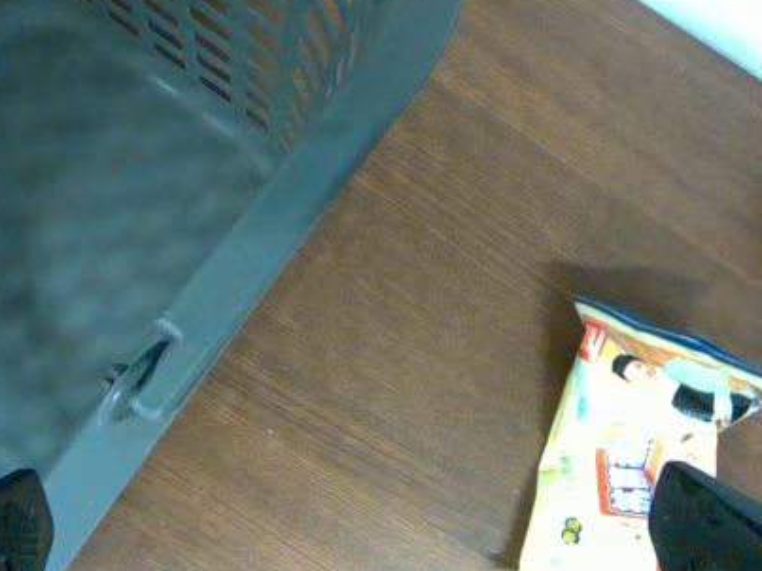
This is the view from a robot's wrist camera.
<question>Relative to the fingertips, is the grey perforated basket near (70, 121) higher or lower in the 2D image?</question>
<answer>higher</answer>
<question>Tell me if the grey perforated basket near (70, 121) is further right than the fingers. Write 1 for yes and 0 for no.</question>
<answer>0</answer>
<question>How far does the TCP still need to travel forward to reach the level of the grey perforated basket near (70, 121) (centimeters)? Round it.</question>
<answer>33 cm</answer>
